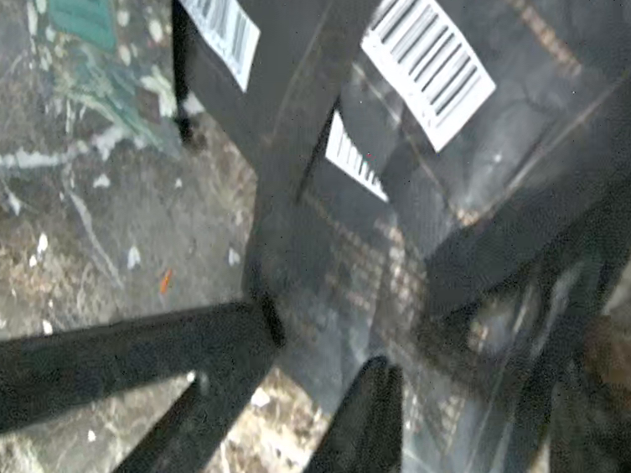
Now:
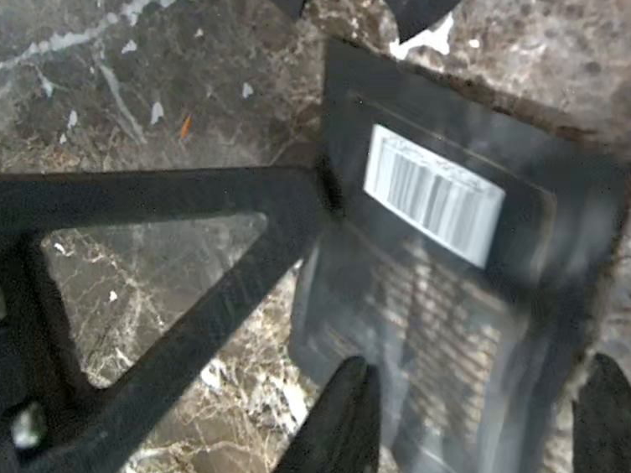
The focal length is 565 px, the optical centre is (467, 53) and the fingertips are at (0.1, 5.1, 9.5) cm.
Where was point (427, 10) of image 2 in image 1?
[468, 260]
